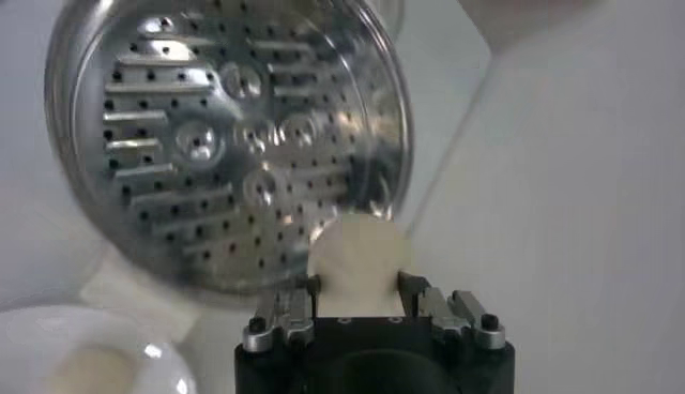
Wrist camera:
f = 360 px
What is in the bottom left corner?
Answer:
a white plate or dish
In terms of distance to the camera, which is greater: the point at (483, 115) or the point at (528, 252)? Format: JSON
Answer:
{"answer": "point at (483, 115)"}
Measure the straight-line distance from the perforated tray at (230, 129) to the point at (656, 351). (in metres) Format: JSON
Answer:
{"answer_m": 0.44}
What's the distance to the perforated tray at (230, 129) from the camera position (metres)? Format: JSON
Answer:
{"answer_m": 0.33}
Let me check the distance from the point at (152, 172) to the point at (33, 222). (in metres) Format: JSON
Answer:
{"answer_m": 0.19}
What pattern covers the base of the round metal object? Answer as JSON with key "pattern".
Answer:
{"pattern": "small round holes and raised ridges"}
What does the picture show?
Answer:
A black gripper holds a pale, rounded object beside a shiny perforated metal steamer tray on a white surface, with a white dish holding another pale item nearby.
